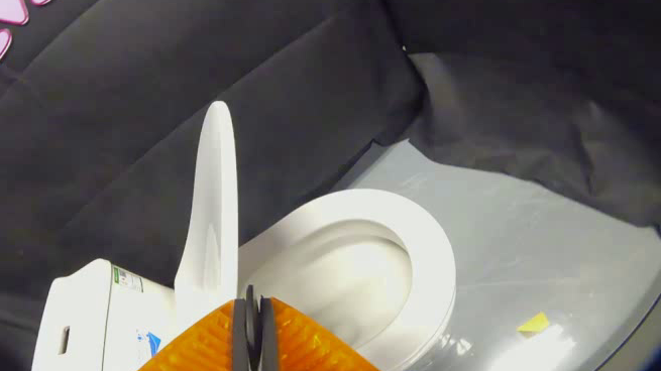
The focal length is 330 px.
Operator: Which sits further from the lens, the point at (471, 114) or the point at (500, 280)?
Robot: the point at (471, 114)
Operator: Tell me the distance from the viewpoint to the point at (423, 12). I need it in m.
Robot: 0.735 metres
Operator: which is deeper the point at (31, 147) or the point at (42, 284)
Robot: the point at (42, 284)
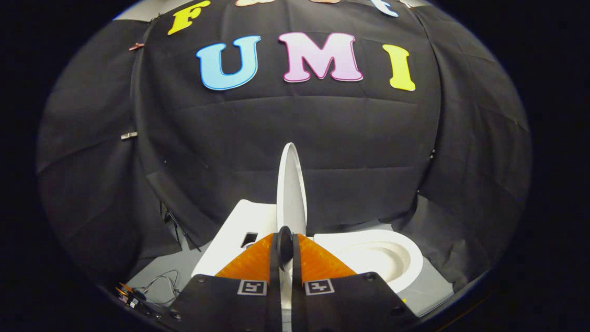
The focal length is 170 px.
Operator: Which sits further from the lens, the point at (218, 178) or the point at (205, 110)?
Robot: the point at (218, 178)
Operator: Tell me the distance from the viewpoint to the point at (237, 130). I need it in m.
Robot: 0.773 metres
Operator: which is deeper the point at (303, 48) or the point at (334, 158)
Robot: the point at (334, 158)
